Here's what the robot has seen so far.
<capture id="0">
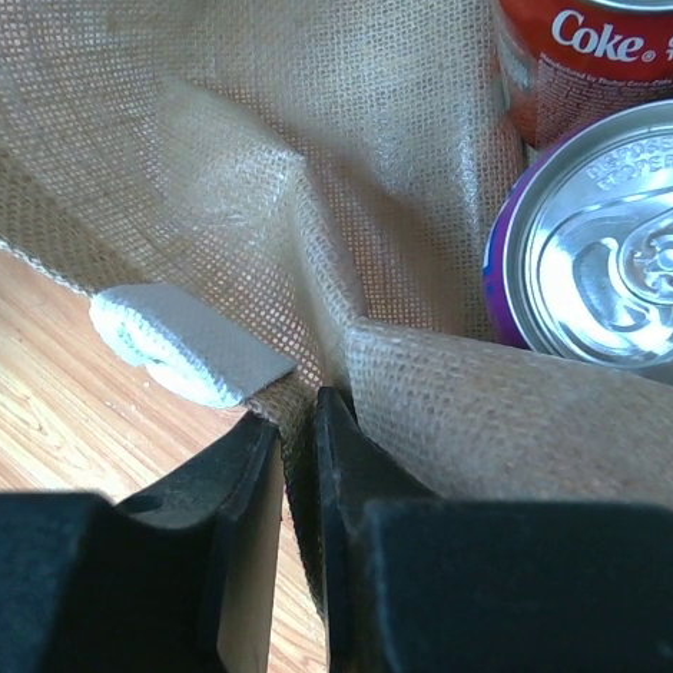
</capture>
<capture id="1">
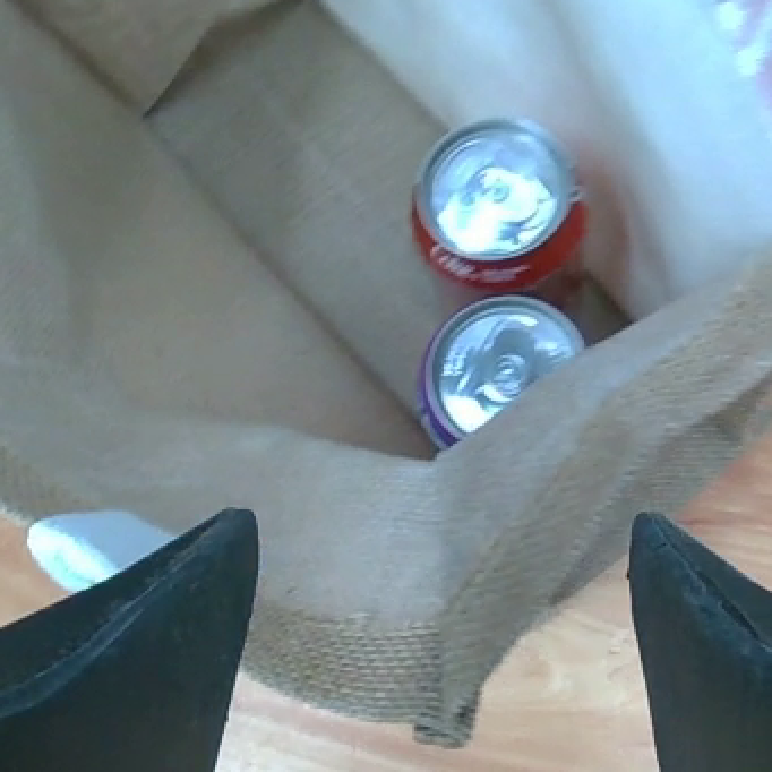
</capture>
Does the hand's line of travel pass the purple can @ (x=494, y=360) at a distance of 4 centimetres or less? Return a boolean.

false

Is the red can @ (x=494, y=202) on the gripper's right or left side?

I'd say right.

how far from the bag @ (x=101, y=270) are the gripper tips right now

26.2 centimetres from the fingertips.

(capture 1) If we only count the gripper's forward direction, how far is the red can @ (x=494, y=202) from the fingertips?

About 17.7 centimetres along the axis.

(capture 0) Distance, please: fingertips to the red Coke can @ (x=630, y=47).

approx 10.6 centimetres

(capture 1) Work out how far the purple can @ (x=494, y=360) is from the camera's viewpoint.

It's roughly 29.8 centimetres from the lens.

